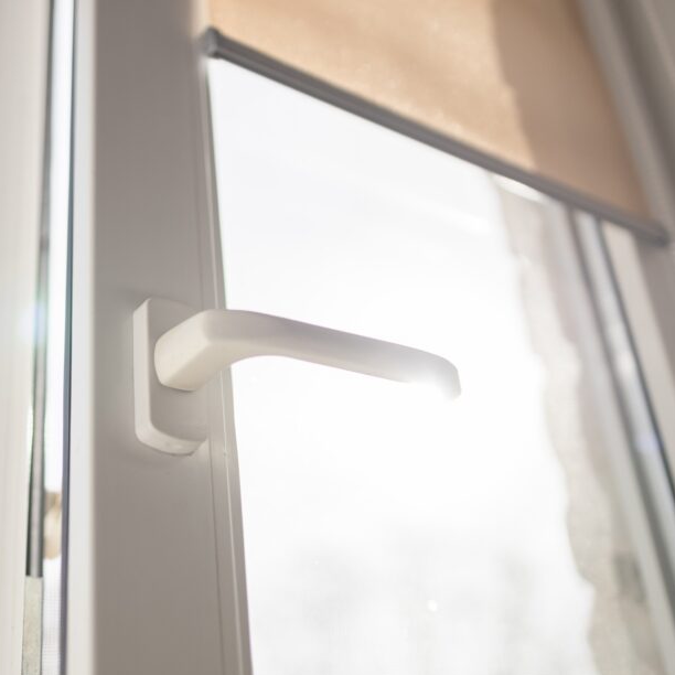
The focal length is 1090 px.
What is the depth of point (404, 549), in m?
0.546
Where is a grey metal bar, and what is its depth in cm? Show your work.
Pixel: (420, 134)
Edges: (202, 41), (665, 239)
Size in pixels = sqrt((665 - 202)^2 + (239 - 41)^2) = 504 px
Physical size ≈ 28.4 cm
Distance = focal length * physical size / size in pixels = 1090 * 28.4 / 504 = 61.4 cm
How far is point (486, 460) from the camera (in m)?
0.607
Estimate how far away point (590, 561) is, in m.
0.650
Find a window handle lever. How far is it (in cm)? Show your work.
Pixel: (235, 339)
Edges: (134, 372), (451, 363)
Size in pixels = sqrt((451 - 134)^2 + (372 - 363)^2) = 317 px
Physical size ≈ 12.8 cm
Distance = focal length * physical size / size in pixels = 1090 * 12.8 / 317 = 44.0 cm
